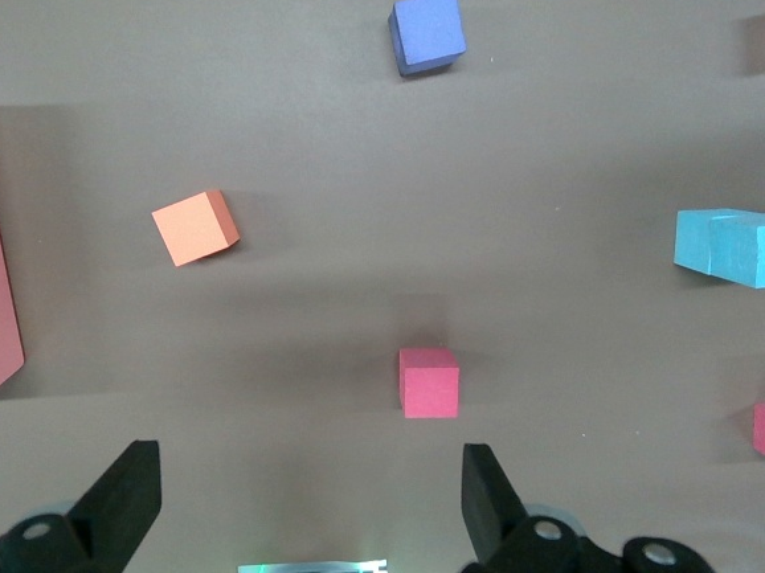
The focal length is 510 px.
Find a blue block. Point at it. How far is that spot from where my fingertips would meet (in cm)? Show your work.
Where the fingertips would meet: at (313, 455), depth ≈ 16.4 cm
Blue block: at (425, 23), depth ≈ 47.9 cm
Ahead = object depth − fingertip depth = 47.9 − 16.4 = 31.5 cm
Right of the fingertips ≈ 8.5 cm
Down from the fingertips ≈ -28.6 cm
Distance = √(ahead² + right² + down²) = √(31.5² + 8.5² + (-28.6)²) = 43.4 cm
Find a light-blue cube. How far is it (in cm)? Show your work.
Position in the image: (736, 236)
Edges: (737, 216), (737, 282)
Size in pixels = 282 − 216 = 66 px
Physical size ≈ 6.5 cm
Depth = focal length × physical size ÷ size in pixels = 510 × 6.5 ÷ 66 = 50.2 cm
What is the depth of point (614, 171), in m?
0.57
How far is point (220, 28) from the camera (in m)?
0.53
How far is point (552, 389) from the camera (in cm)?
62.3
